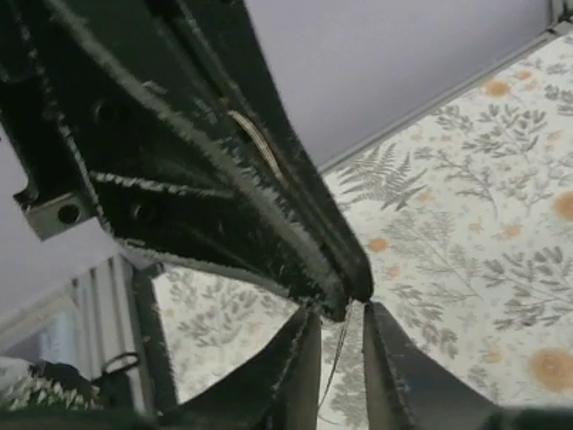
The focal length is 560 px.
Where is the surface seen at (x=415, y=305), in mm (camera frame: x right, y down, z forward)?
(131, 91, 548)

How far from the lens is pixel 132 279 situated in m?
0.79

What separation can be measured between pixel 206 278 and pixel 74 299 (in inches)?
8.47

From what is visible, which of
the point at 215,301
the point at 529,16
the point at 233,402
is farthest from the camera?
the point at 529,16

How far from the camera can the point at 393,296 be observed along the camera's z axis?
1.864 feet

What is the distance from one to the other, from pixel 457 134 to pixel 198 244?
59.5 cm

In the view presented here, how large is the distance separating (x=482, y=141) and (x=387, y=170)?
0.12 meters

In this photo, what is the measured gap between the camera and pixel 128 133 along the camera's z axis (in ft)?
0.48

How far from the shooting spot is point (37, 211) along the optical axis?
164mm

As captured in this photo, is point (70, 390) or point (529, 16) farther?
point (529, 16)

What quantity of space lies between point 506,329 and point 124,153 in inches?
17.18

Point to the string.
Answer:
(339, 348)

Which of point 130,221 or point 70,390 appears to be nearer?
point 130,221

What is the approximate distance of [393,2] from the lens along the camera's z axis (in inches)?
28.15

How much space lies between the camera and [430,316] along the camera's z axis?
53.4cm

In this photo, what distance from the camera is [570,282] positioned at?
0.49 meters

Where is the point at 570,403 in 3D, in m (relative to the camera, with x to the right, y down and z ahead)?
(0.231, 0.153, 0.423)

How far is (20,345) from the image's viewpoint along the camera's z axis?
30.77 inches
